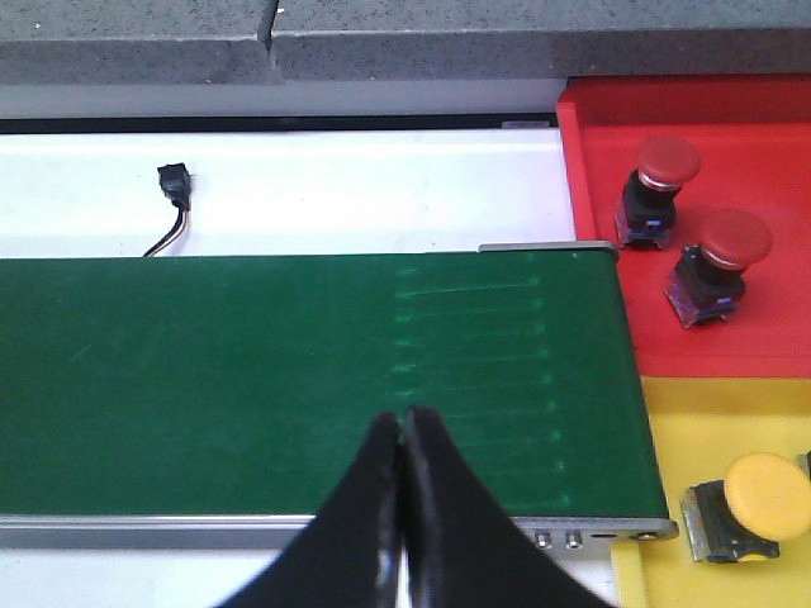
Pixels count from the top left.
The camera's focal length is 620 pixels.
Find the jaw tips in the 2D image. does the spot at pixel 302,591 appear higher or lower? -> Lower.
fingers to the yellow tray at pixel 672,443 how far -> 294 mm.
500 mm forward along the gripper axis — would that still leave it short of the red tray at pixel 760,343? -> No.
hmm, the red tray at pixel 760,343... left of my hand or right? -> Right.
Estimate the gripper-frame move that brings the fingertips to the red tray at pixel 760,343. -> 218 mm right; 97 mm down; 257 mm forward.
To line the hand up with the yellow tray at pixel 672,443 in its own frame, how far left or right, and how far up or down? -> 151 mm right; 139 mm down.
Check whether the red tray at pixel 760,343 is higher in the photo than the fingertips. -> Yes.
